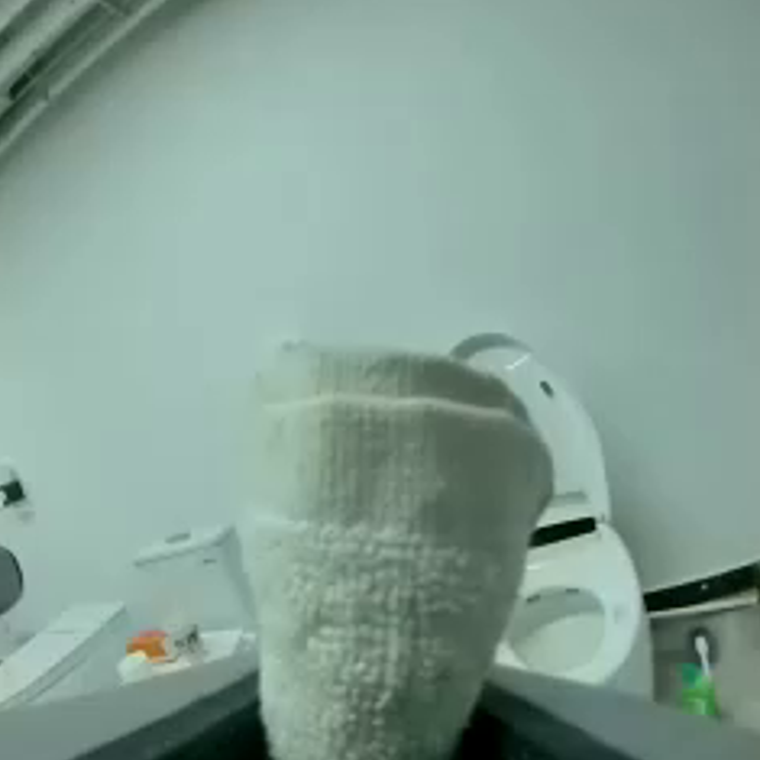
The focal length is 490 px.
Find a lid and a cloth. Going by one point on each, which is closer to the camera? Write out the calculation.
Lid: at (557, 415), depth ≈ 116.5 cm
Cloth: at (405, 480), depth ≈ 7.5 cm
Compare the depths: 7.5 < 116.5
Closer to the camera: cloth
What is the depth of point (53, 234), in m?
1.72
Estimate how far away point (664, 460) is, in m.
1.26
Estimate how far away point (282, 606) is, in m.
0.07
